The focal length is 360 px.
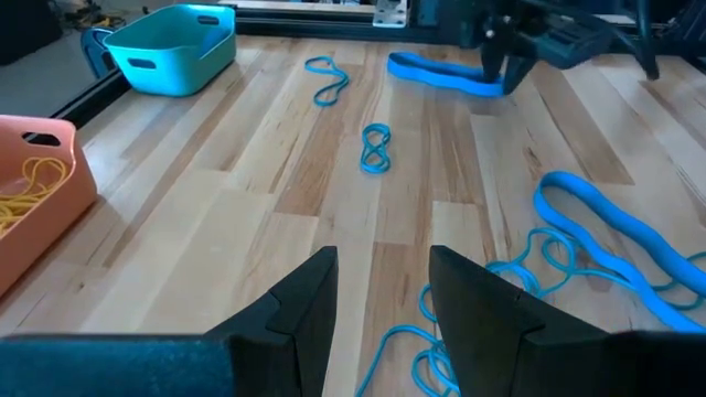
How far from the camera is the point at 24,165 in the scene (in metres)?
0.291

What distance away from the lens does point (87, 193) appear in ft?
0.911

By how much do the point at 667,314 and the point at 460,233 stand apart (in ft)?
0.420

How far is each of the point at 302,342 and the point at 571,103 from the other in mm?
454

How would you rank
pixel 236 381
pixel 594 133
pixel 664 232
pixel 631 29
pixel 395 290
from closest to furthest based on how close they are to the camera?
pixel 236 381 → pixel 395 290 → pixel 664 232 → pixel 594 133 → pixel 631 29

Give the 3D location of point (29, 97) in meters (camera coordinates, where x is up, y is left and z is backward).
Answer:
(0.640, 2.004, -2.174)

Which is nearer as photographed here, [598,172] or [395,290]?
[395,290]

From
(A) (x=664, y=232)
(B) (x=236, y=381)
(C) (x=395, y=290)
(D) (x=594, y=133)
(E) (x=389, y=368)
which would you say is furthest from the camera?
(D) (x=594, y=133)

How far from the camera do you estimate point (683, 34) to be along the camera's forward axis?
1.608 feet

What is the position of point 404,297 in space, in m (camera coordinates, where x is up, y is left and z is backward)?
(-0.061, -0.031, -0.228)

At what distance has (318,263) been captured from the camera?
9.1 centimetres

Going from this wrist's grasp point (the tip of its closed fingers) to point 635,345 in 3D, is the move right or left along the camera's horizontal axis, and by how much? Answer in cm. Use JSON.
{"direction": "right", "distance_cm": 2.0}

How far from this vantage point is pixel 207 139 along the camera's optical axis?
0.355m

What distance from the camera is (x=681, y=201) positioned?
0.291 metres

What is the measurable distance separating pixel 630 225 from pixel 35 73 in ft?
10.963

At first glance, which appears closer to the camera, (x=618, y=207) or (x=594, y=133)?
(x=618, y=207)

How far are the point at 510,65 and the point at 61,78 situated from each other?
2973mm

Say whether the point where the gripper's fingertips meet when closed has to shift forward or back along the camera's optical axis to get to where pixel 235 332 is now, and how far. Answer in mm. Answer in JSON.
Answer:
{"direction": "back", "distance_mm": 53}

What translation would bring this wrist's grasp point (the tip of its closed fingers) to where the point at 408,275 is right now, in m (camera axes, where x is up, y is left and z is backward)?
(-0.030, -0.026, -0.131)

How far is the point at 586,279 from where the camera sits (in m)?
0.237

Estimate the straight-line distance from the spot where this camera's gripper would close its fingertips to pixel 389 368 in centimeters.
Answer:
11.4

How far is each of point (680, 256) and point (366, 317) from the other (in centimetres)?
20.7

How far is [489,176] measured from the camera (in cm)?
31.4

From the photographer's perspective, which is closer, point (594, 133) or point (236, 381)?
point (236, 381)

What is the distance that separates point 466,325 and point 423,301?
150 millimetres

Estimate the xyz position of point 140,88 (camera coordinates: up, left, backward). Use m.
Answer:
(0.131, 0.249, -0.411)

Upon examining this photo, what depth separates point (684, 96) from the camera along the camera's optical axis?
16.49 inches
